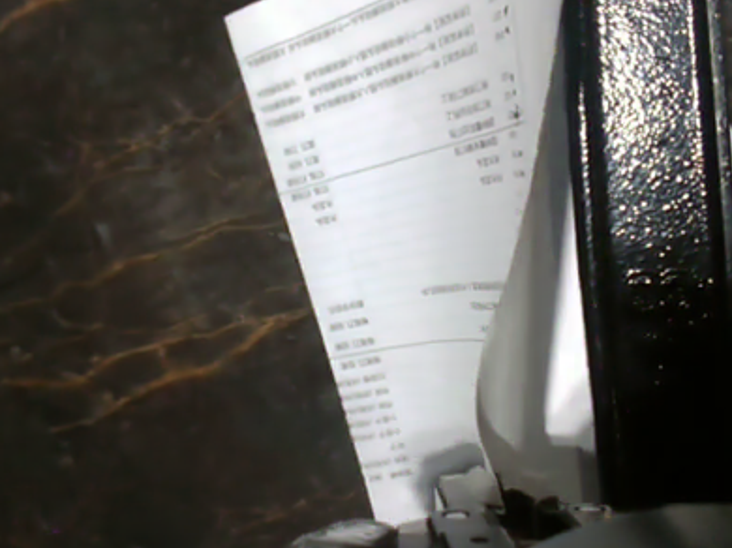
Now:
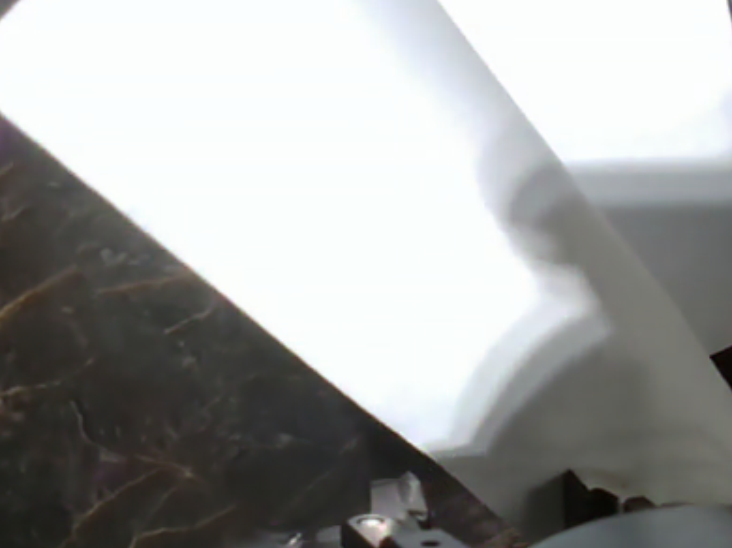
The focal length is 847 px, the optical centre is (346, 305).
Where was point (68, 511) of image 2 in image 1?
out of view
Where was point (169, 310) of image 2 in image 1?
[60, 412]
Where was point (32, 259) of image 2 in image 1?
out of view
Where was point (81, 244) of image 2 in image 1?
out of view
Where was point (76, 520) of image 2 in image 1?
out of view
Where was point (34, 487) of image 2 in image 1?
out of view
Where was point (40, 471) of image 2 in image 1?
out of view
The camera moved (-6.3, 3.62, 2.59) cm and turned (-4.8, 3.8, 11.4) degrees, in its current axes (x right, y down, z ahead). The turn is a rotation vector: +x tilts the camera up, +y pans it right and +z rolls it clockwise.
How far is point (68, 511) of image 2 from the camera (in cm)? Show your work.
Match in image 1: out of view, so can't triangulate
Estimated depth ≈ 33.0 cm
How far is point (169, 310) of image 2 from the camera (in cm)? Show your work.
Match in image 1: (60, 412)
Lens distortion: small
Corrected for the turn = (60, 412) rotated by (4.8, -3.8, -11.4) degrees = (20, 403)
Disparity in x = 20 − 169 = -149 px
Pixels from centre = 20 − 346 = -326 px
Depth = (focal length × move right − pixels from centre × move ahead) / disparity = (847 × (-6.3) − (-326) × 2.59) / (-149) = (-5336.1 − (-844.34)) / (-149) = -4491.76 / (-149) = 30.1 cm
